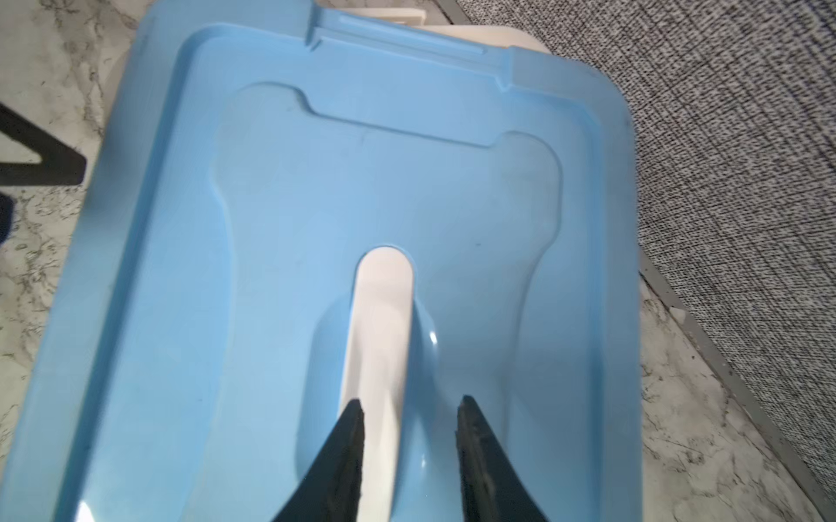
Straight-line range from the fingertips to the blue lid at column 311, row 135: 11.3 cm.
